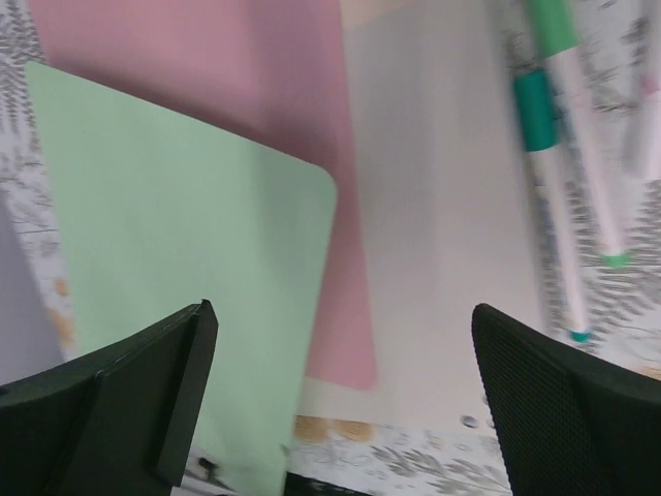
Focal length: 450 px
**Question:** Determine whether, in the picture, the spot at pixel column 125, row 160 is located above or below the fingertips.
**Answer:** above

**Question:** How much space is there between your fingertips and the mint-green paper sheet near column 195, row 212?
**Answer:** 5.7 in

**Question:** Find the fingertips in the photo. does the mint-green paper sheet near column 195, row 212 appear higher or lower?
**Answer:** higher

